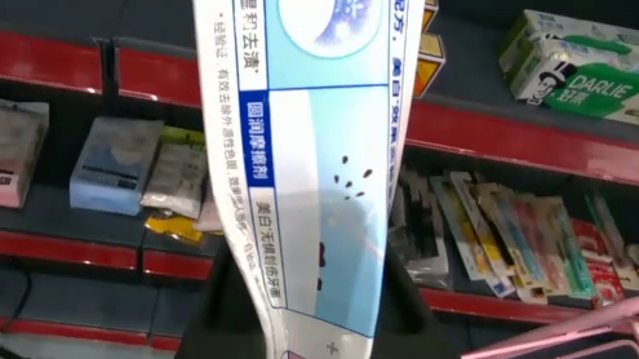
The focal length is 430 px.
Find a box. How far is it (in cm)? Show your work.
Position in the image: (433, 52)
Edges: (427, 88), (435, 35)
Apparent size = sqrt((435 - 427)^2 + (88 - 35)^2) = 54 px
Real size: about 4.6 cm
Distance from the camera = focal length * real size / apparent size = 430 * 4.6 / 54 = 36.6 cm
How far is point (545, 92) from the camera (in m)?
0.420
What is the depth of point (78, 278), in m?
1.107
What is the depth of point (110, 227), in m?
0.759
